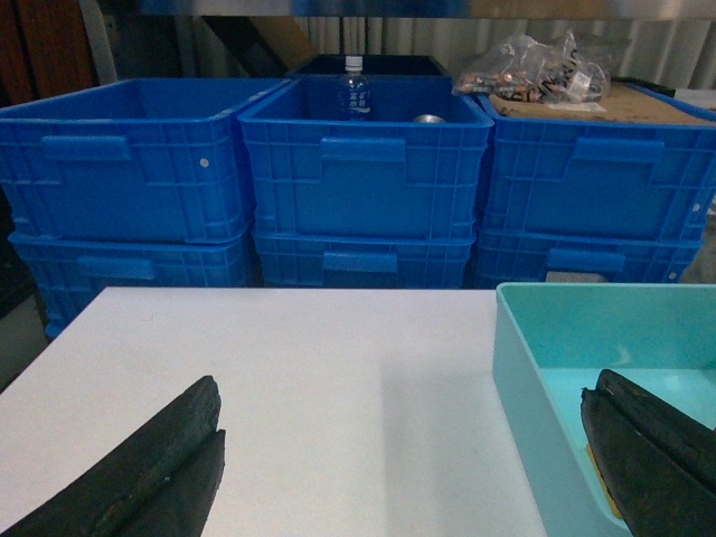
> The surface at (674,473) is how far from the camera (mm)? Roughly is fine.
Its depth is about 75 mm.
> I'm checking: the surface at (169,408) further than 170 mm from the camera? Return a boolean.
false
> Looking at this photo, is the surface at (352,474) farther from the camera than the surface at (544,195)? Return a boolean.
false
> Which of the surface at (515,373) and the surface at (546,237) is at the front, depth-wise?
The surface at (515,373), by the look of it.
